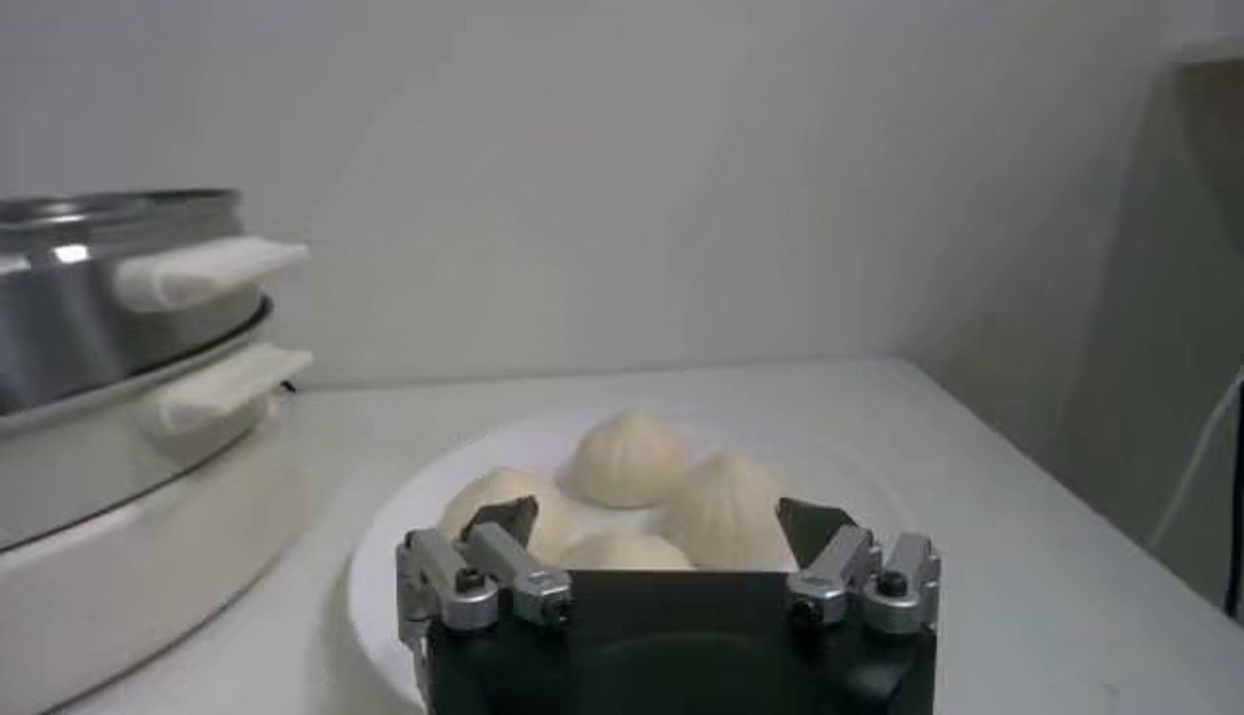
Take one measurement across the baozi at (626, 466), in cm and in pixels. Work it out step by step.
Real span ≈ 6.9 cm
Edge pixels: (600, 506), (658, 421)
Apparent span = sqrt((658 - 600)^2 + (506 - 421)^2) = 103 px
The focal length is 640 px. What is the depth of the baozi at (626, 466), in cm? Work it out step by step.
Depth = focal length * real span / apparent span = 640 * 6.9 / 103 = 42.9 cm
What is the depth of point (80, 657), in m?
0.285
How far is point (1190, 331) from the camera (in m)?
0.578
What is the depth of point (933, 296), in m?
0.575
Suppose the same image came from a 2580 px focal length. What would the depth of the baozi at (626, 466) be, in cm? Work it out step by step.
Depth = focal length * real span / apparent span = 2580 * 6.9 / 103 = 172.8 cm
